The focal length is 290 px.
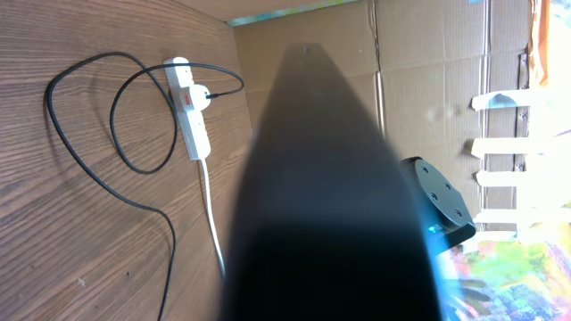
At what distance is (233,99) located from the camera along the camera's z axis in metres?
0.881

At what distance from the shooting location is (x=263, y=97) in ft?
3.272

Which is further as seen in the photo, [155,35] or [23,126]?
[155,35]

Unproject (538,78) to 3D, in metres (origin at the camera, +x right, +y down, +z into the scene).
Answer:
(0.729, -0.238, 0.830)

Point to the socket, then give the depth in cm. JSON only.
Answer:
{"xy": [190, 116], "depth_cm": 58.3}

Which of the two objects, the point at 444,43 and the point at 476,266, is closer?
the point at 444,43

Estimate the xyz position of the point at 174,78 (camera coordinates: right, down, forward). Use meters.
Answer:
(-0.216, -0.161, 0.560)

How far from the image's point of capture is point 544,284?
101.7 cm

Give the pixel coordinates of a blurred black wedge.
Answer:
(330, 205)

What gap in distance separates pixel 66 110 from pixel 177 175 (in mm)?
235

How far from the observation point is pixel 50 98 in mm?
329

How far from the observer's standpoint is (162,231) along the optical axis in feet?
1.638

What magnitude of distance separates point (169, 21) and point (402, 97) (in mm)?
688

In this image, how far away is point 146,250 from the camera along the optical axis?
1.496ft

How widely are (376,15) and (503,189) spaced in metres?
0.692

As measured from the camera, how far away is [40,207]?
1.013ft

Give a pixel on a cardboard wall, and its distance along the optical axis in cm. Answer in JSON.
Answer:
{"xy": [428, 80], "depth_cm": 88.0}

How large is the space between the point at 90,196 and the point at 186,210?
0.223m

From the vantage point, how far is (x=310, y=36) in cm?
90.6

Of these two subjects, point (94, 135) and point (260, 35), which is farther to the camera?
point (260, 35)
